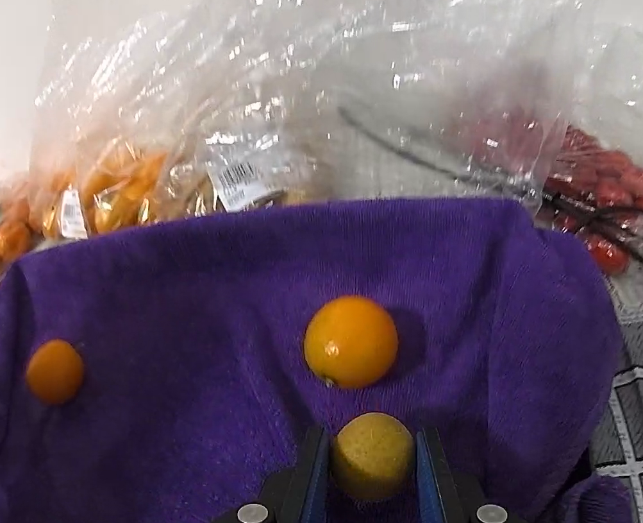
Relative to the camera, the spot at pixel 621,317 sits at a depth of 14.1 cm.
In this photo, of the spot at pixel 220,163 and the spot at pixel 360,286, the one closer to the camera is the spot at pixel 360,286.
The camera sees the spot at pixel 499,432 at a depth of 11.3 cm.
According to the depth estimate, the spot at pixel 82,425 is 15.7 cm from the camera.
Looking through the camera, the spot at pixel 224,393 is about 15.6 cm away.
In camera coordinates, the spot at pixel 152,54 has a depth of 23.1 cm.
